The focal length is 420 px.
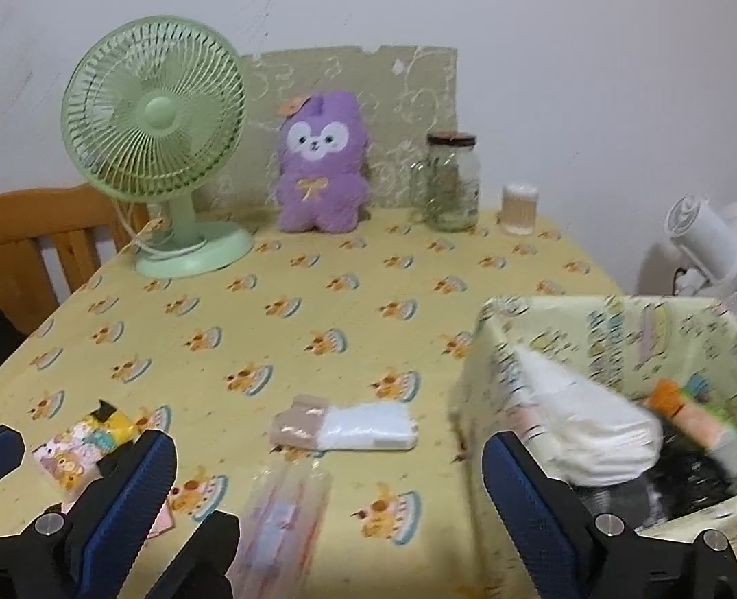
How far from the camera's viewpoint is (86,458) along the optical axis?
213 mm

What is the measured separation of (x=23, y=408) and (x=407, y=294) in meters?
0.404

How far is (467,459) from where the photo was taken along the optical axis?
0.836ft

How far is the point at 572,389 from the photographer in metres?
0.184

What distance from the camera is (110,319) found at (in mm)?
413

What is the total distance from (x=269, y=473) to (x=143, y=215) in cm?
63.8

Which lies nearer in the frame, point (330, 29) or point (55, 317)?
point (55, 317)

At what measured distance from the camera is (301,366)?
344 millimetres

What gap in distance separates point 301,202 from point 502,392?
48.6 cm

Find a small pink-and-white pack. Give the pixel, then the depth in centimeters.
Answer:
[346, 431], 26.0 centimeters

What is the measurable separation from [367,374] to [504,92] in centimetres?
55.2

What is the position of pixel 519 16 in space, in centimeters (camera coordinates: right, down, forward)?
(26.2, -47.2, 55.8)

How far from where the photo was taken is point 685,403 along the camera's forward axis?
201mm

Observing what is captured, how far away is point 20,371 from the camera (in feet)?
1.053

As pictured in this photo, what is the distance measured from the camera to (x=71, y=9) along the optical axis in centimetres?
49.5

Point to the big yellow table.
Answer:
(264, 322)

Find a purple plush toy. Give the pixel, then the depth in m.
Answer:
(322, 164), 0.582 m

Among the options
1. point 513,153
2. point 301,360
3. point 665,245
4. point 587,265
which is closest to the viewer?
point 301,360

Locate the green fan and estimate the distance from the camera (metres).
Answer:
[158, 123], 0.374 metres

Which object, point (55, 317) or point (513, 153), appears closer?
point (55, 317)

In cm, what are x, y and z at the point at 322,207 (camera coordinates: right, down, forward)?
(-6.5, -13.3, 59.8)
